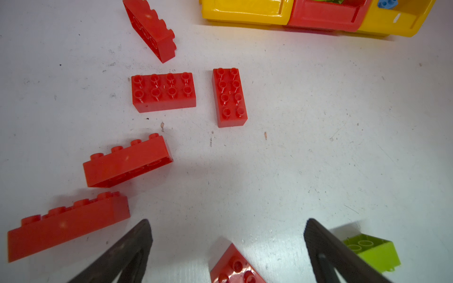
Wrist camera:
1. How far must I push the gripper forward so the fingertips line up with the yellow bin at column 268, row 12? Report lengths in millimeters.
197 millimeters
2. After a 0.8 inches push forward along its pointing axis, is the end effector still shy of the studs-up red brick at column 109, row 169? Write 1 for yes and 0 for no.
1
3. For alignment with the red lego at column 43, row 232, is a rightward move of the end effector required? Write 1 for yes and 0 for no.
0
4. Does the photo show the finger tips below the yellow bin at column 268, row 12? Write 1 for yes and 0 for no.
1
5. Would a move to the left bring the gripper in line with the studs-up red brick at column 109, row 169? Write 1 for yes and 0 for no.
1
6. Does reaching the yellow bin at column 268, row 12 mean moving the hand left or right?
Right
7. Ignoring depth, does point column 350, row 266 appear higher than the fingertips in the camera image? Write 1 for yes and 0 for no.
0
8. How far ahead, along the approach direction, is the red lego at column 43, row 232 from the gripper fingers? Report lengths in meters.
0.012 meters
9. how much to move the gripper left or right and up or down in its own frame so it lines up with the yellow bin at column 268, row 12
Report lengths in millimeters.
57 millimeters to the right; 134 millimeters up
